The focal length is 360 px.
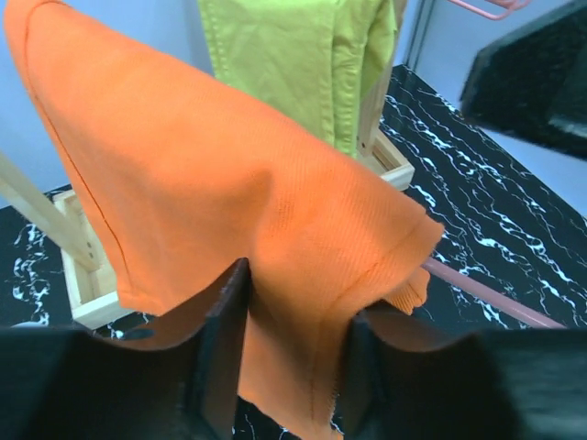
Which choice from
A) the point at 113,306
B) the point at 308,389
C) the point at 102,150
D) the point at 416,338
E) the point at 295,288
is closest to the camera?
the point at 416,338

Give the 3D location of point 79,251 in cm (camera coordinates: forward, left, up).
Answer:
(52.7, 32.0, -4.2)

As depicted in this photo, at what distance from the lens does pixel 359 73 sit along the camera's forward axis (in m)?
0.384

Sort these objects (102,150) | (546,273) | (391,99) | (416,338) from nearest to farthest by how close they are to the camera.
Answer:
(416,338) < (102,150) < (546,273) < (391,99)

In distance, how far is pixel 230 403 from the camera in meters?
0.100

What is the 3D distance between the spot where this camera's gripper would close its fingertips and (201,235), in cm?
4.2

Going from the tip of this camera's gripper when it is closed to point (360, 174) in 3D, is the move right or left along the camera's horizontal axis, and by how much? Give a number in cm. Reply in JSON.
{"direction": "right", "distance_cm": 2.2}

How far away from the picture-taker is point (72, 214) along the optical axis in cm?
59.9

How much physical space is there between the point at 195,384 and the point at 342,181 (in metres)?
0.070

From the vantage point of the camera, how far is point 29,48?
17.5 centimetres

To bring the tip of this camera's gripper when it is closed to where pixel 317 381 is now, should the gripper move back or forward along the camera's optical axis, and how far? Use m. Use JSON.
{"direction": "back", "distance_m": 0.026}

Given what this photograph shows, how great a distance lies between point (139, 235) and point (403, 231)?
5.93 inches

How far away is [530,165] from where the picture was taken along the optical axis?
2.188 feet

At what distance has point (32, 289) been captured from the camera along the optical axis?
1.841ft

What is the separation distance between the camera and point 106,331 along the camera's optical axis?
522 millimetres

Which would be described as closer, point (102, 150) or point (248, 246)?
point (248, 246)

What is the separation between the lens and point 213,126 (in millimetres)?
135

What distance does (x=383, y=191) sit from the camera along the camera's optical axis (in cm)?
10.8

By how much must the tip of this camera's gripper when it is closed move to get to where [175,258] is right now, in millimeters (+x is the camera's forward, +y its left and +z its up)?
(33, 59, 2)

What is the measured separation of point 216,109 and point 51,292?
568mm

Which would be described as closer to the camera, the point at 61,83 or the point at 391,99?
the point at 61,83

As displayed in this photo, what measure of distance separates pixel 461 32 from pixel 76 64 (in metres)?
0.777

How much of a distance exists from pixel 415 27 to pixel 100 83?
2.723 ft

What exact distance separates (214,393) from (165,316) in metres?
0.022

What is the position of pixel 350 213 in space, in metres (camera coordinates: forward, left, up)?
(0.106, -0.017, 0.003)

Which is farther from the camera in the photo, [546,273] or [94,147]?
[546,273]

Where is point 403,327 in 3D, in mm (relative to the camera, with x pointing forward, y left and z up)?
(80, -24, -23)
